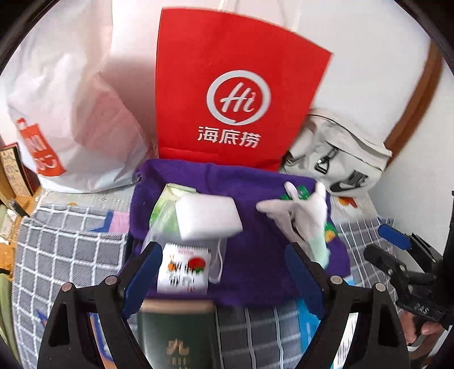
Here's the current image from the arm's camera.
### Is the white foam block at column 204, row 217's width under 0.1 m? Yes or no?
Yes.

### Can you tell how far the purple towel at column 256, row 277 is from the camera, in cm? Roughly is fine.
23 cm.

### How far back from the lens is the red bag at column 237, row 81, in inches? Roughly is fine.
7 in.

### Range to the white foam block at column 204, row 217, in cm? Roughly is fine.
20 cm.

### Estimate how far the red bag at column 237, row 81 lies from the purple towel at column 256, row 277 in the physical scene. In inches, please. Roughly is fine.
10 in.

